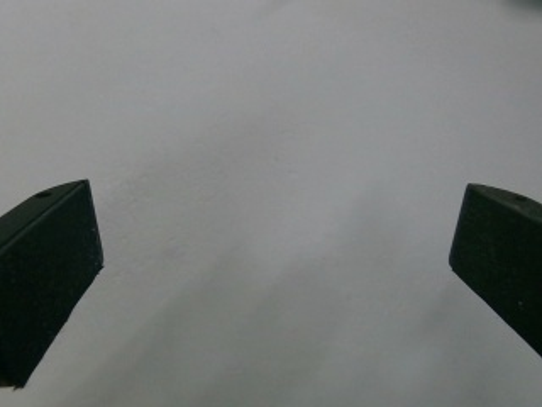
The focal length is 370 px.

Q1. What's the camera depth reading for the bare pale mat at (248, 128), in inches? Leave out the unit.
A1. 6.7

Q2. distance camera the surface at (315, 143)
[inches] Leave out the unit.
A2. 6.5

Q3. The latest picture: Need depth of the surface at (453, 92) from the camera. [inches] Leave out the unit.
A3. 6.9

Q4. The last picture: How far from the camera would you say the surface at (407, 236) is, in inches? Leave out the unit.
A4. 5.6

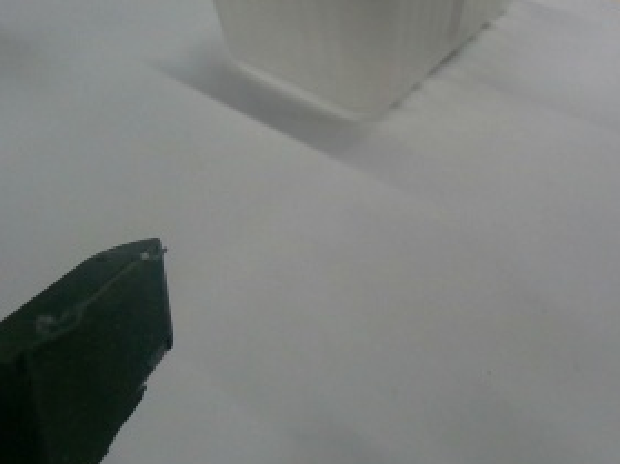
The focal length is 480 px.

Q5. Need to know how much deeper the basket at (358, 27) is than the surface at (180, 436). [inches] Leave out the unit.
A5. 2.0

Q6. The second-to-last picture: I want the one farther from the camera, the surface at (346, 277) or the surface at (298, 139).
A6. surface at (298, 139)

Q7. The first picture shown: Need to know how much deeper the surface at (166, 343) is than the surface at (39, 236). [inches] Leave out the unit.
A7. 2.2

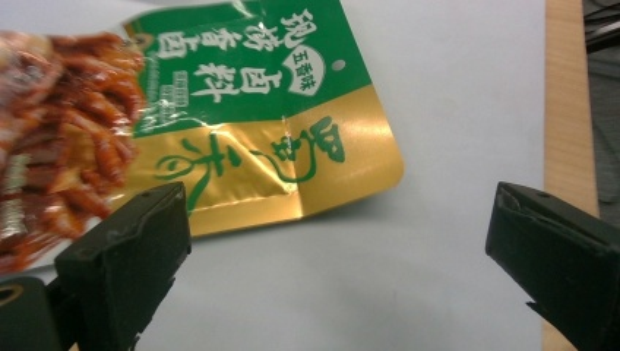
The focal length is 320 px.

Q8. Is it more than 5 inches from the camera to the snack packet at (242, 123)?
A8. Yes.

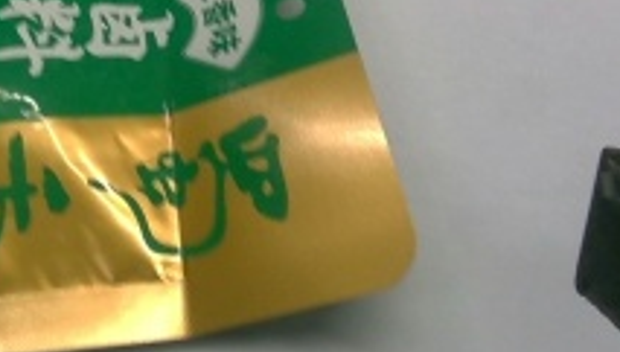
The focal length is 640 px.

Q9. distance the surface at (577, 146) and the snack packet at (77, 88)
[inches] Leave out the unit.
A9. 5.5

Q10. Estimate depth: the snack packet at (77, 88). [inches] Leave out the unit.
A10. 6.5

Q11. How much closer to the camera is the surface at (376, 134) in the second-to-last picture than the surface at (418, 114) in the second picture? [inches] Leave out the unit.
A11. 5.0

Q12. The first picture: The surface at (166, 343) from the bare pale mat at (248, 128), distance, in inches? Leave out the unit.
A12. 3.8

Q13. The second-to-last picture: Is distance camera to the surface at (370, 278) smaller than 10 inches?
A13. Yes.

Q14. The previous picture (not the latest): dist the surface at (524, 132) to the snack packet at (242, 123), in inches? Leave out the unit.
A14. 6.7

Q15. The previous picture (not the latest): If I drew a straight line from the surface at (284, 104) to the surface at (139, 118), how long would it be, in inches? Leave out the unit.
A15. 3.2

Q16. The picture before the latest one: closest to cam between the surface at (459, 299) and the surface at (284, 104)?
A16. surface at (459, 299)

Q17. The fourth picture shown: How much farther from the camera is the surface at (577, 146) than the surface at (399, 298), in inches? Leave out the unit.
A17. 1.1

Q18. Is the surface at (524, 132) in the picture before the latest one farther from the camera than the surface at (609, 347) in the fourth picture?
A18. Yes.

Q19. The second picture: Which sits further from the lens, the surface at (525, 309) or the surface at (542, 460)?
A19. surface at (525, 309)

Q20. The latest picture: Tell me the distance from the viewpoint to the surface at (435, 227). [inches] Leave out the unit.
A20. 6.7

